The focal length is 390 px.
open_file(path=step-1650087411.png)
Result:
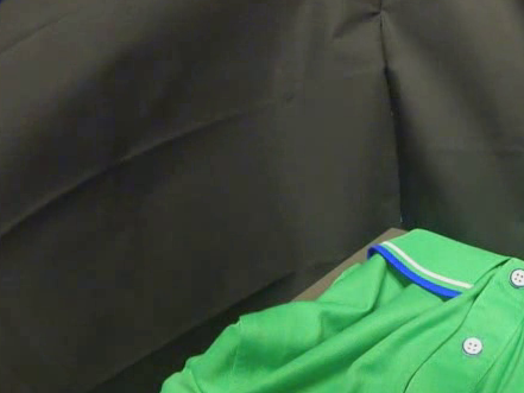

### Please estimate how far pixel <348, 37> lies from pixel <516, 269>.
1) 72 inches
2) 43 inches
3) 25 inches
3) 25 inches

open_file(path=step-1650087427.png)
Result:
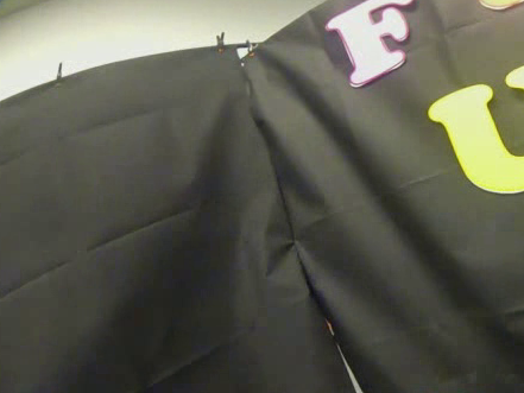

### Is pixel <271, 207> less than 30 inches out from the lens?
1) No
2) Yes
1) No

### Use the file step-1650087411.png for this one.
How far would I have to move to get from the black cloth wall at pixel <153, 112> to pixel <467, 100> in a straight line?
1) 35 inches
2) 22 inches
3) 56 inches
2) 22 inches

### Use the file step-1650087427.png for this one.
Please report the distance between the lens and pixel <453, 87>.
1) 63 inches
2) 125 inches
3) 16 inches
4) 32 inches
4) 32 inches

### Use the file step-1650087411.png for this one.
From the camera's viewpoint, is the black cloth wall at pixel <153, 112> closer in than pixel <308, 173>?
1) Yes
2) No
1) Yes

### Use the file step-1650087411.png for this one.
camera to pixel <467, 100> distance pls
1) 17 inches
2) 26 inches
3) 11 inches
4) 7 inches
2) 26 inches

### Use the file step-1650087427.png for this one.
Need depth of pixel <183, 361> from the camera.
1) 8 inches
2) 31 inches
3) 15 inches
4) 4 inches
2) 31 inches

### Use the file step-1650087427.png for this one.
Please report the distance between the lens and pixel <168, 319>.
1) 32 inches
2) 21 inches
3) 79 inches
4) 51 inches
1) 32 inches

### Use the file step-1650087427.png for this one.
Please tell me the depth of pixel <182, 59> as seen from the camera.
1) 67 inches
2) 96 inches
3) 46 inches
3) 46 inches

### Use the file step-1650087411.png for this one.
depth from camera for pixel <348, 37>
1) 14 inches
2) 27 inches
2) 27 inches

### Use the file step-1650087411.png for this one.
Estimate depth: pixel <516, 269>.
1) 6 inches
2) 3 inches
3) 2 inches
1) 6 inches

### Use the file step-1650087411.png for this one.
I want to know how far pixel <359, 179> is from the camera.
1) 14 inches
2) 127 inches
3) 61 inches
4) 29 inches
4) 29 inches

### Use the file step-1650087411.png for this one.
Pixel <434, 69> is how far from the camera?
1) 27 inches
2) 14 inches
1) 27 inches

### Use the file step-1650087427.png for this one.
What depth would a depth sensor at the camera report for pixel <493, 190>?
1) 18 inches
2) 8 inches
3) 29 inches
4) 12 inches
3) 29 inches

